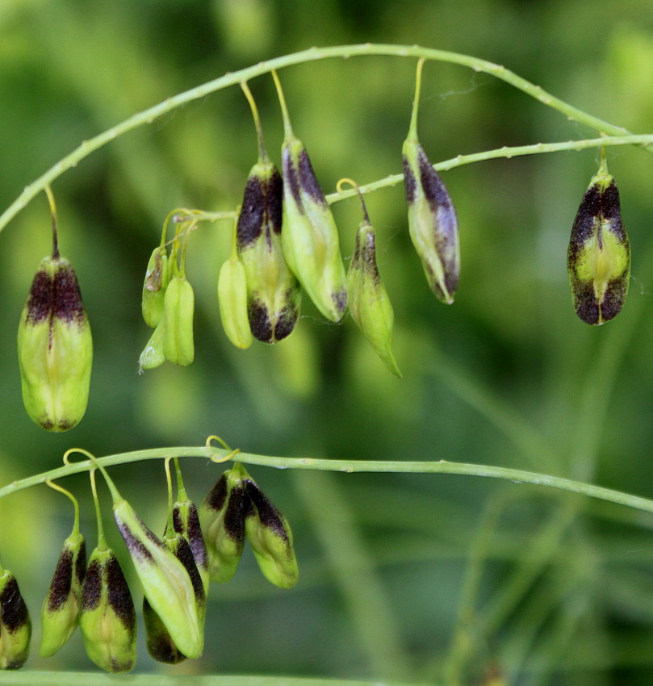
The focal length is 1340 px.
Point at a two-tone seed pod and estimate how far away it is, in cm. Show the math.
Pixel: (308, 227)
Opposite edges: (274, 74), (330, 319)
Size in pixels = √((330 − 274)² + (319 − 74)²) = 251 px
Physical size ≈ 2.1 cm
Depth = focal length × physical size ÷ size in pixels = 1340 × 2.1 ÷ 251 = 11.2 cm
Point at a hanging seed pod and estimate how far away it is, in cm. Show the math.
Pixel: (265, 250)
Opposite edges: (243, 83), (274, 342)
Size in pixels = √((274 − 243)² + (342 − 83)²) = 261 px
Physical size ≈ 2.2 cm
Depth = focal length × physical size ÷ size in pixels = 1340 × 2.2 ÷ 261 = 11.3 cm
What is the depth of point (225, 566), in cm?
12.4
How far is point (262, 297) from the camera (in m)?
0.116
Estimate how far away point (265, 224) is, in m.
0.114
